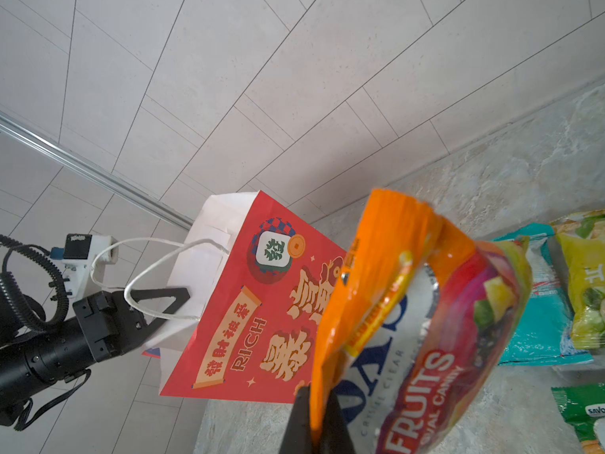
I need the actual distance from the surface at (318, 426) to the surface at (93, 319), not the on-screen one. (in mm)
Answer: 332
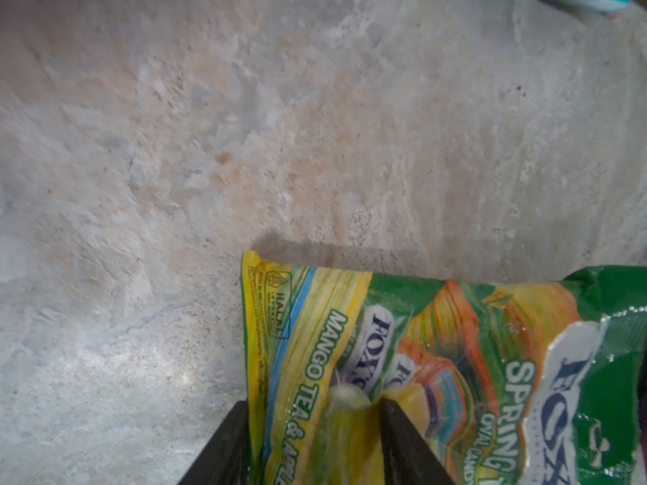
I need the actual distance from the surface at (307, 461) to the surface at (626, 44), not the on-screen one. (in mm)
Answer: 223
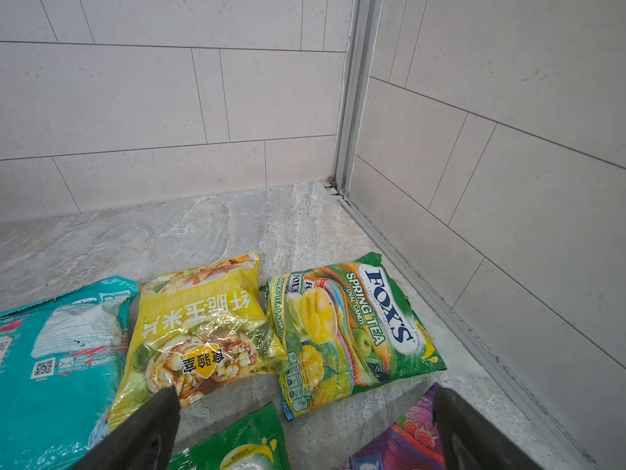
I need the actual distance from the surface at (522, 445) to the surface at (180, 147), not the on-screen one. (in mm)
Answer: 530
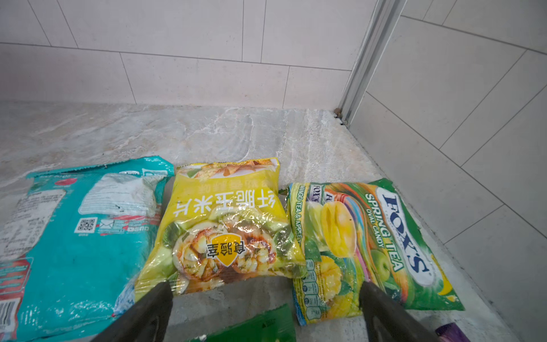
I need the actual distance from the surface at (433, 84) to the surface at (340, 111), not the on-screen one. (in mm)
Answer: 199
